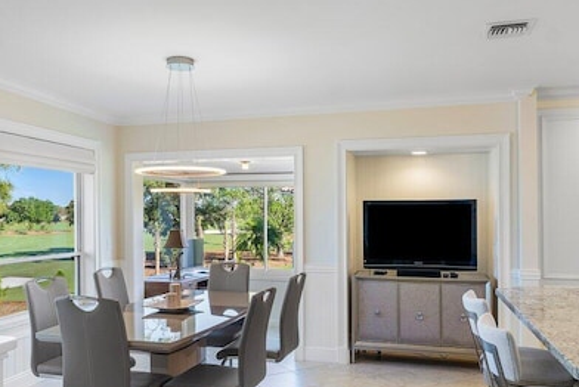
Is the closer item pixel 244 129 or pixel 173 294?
pixel 173 294

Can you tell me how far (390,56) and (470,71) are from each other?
75 centimetres

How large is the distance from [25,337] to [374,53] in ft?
11.6

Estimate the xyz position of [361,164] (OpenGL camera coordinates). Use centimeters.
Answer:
(77, 30, -575)

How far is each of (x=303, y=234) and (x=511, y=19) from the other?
8.93 feet

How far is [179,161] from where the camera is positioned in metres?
5.45

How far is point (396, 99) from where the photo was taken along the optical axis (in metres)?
4.87

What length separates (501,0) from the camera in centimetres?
277

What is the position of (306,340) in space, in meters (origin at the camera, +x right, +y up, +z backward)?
(0.16, -1.44, -5.06)

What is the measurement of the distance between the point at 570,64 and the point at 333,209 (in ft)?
7.39

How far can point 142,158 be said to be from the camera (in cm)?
556

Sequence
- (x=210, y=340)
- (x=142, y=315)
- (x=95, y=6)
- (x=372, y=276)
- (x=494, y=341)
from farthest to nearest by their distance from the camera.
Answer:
(x=372, y=276) → (x=210, y=340) → (x=142, y=315) → (x=95, y=6) → (x=494, y=341)

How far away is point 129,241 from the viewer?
5589 millimetres

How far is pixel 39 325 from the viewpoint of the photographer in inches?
130

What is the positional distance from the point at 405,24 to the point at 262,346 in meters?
2.00

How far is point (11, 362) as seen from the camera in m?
4.04

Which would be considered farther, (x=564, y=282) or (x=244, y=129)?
(x=244, y=129)

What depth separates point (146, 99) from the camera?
4.80 m

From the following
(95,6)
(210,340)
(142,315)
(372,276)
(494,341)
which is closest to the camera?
(494,341)

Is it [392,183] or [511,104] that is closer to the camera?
[511,104]

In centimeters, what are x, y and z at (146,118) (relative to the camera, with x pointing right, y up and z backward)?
(-150, 77, -553)

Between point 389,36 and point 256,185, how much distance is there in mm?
5167

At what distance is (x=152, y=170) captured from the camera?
370 centimetres
